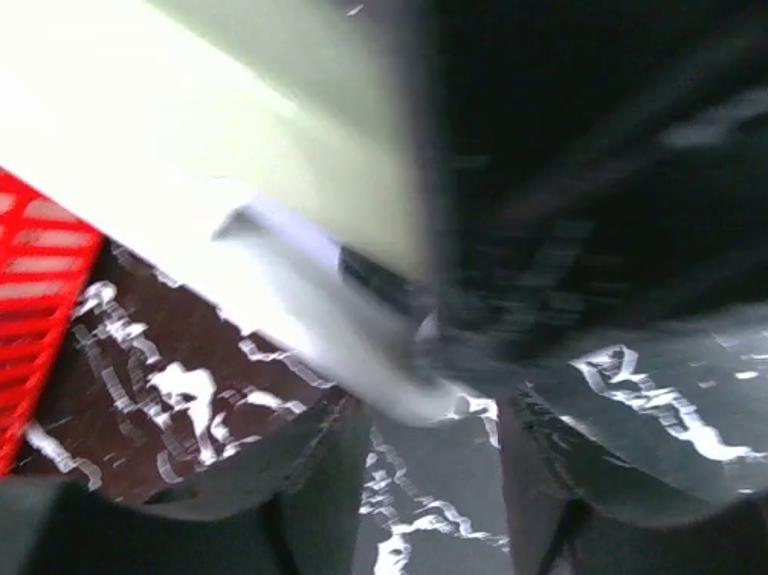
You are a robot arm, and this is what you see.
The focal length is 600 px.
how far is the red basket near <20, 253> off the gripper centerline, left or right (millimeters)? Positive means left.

192

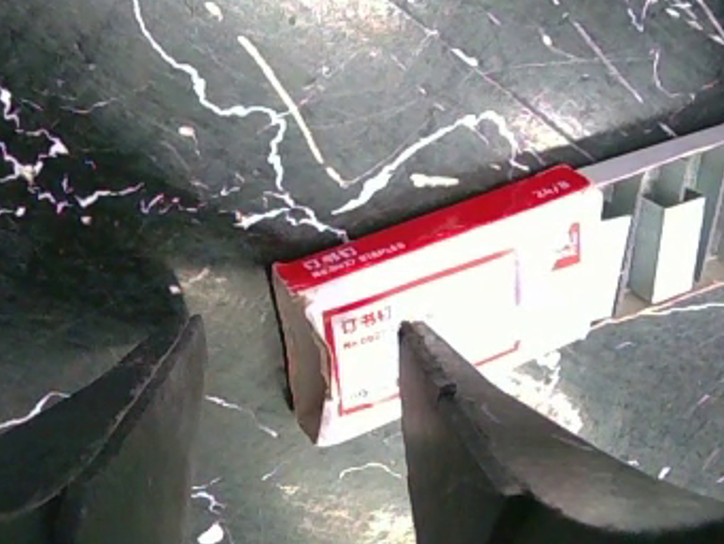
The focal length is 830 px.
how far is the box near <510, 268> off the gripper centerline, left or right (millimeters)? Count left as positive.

-42

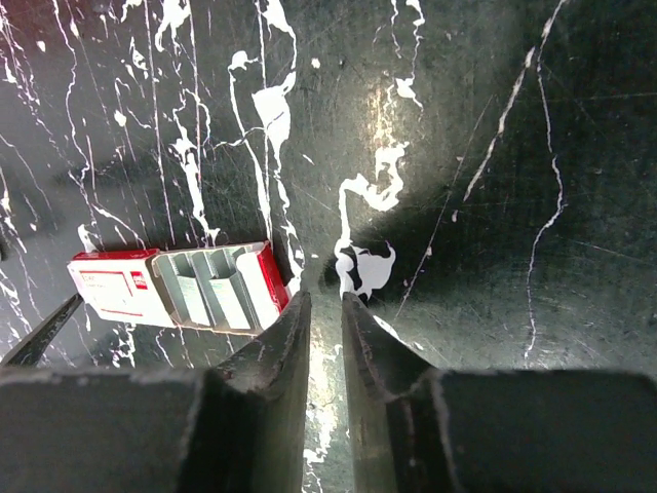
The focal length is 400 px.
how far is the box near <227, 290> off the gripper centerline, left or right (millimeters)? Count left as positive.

41

